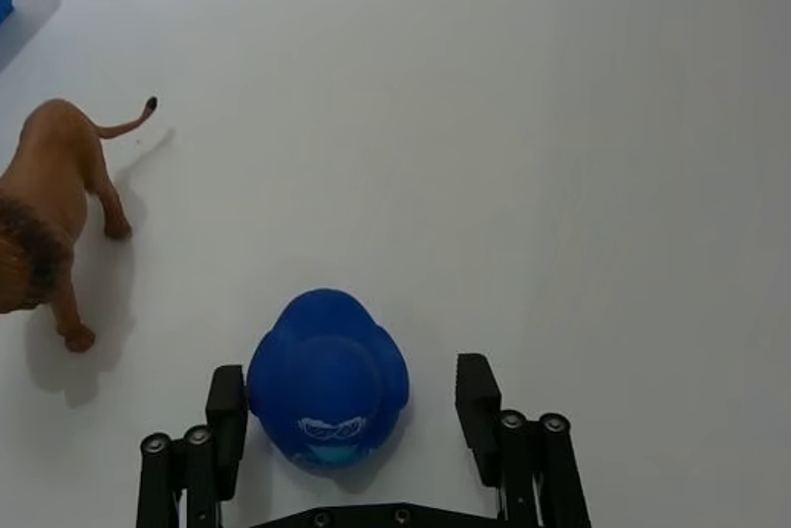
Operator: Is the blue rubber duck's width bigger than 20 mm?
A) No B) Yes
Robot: B
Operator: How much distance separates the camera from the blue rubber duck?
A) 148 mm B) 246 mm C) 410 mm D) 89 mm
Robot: A
